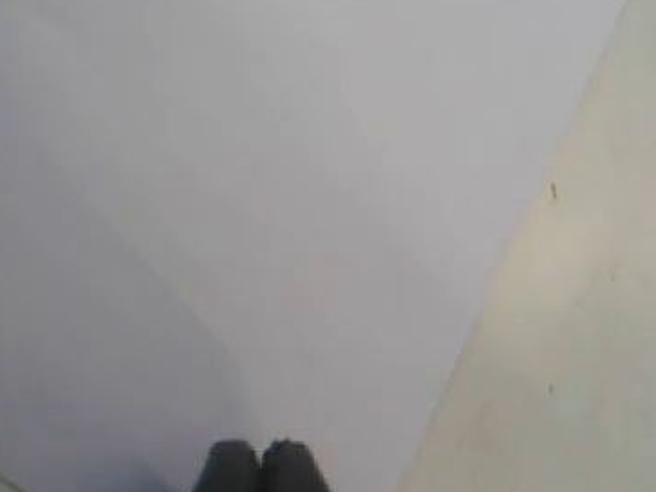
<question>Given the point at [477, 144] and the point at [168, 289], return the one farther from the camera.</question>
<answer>That's the point at [477, 144].</answer>
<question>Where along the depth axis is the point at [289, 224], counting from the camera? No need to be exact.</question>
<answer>Somewhere near 15 cm.</answer>
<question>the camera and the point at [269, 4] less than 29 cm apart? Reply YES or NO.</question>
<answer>YES</answer>
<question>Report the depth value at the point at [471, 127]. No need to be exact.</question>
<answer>It's 18 cm away.</answer>
